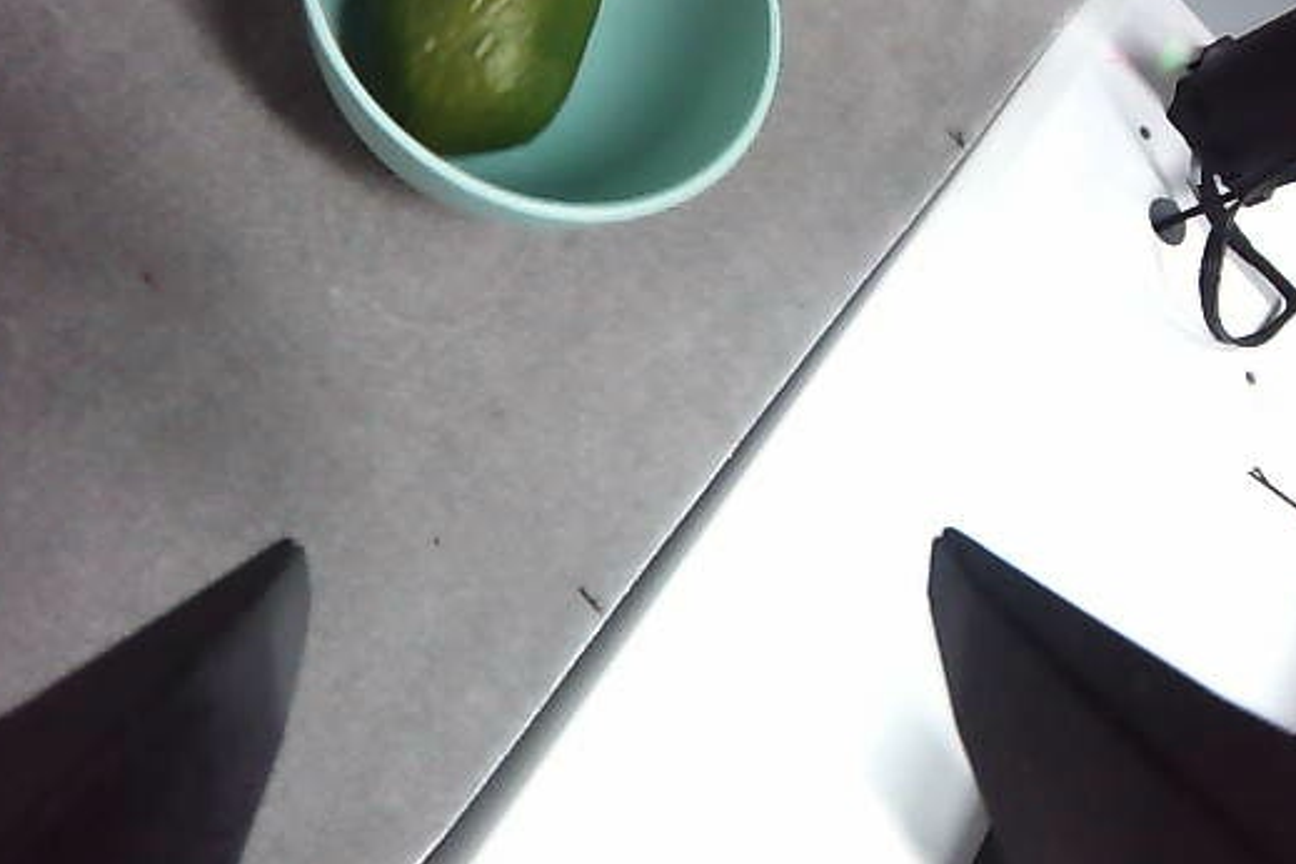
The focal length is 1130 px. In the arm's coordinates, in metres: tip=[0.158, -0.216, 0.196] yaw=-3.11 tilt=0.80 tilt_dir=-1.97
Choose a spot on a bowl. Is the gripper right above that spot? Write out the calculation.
Bowl: pixel (705, 68)
Spot straight below the gripper: (336, 650)
Offset right in the picture ≈ 0.079 m
Offset up in the picture ≈ 0.153 m
Picture right, in the arm's axes = (cos(yaw), sin(yaw)) = (cos(-3.11), sin(-3.11)) = (-1.000, -0.032)
Picture up, in the arm's axes = (-sin(yaw), cos(yaw)) = (0.032, -1.000)
Move = offset right × picture right + offset up × picture up = 0.079 × (-1.000, -0.032) + 0.153 × (0.032, -1.000) = (-0.074, -0.156) m
Goal = tip + move = (0.158, -0.216) + (-0.074, -0.156) = (0.084, -0.372) m
Length of the move = √((-0.074)² + (-0.156)²) = 0.173 m
Lined up (within 0.02 m)? 0.173 ≥ 0.02, so no
